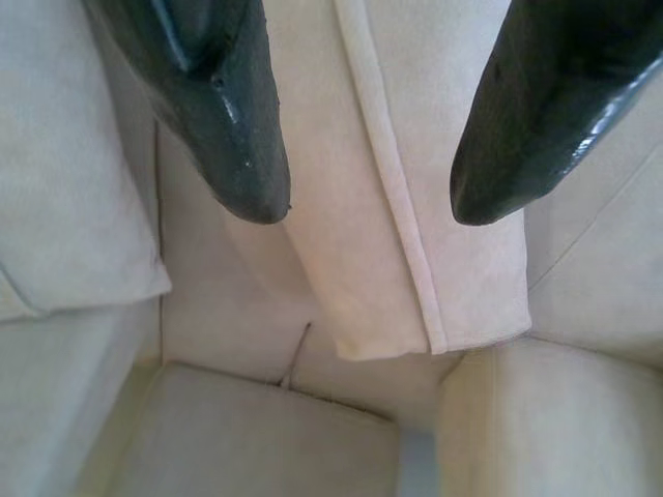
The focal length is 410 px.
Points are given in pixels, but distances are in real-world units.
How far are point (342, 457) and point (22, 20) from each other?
858 mm

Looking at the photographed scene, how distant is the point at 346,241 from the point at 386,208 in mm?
63

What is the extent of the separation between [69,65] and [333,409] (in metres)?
0.779

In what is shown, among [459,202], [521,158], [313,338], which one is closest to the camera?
[521,158]

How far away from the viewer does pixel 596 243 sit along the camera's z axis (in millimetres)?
551

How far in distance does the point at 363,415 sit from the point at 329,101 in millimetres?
748

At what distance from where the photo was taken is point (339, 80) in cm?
34.6

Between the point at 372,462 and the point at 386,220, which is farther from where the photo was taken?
the point at 372,462

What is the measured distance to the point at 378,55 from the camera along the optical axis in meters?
0.326

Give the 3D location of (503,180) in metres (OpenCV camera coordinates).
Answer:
(0.032, -0.014, 0.076)

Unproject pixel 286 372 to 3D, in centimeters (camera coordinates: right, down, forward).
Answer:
(-10.1, 24.8, 89.3)

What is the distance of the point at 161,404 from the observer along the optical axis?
86.0 cm

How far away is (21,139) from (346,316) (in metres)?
0.390

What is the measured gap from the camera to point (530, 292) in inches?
24.69

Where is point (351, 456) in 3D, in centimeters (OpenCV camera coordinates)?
(3.9, 42.0, 87.3)

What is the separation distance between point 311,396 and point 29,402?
550 millimetres

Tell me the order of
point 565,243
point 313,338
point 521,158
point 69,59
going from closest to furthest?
point 521,158 → point 69,59 → point 565,243 → point 313,338

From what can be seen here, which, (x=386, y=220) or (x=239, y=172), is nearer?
(x=239, y=172)

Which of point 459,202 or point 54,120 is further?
point 54,120

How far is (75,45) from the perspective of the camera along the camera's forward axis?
392 millimetres

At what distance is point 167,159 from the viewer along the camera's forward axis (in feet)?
1.811

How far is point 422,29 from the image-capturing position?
12.25 inches

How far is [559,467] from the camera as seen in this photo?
0.575 metres
